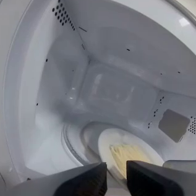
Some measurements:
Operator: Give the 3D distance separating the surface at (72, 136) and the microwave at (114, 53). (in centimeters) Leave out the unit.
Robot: 19.8
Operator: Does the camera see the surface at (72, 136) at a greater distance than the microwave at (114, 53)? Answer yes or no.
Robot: no
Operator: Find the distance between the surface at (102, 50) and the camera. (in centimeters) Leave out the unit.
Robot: 20.4
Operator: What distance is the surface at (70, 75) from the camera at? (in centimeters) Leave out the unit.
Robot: 23.8
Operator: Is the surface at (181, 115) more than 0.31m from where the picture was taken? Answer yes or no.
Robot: no
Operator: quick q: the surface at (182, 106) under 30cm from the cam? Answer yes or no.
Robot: yes
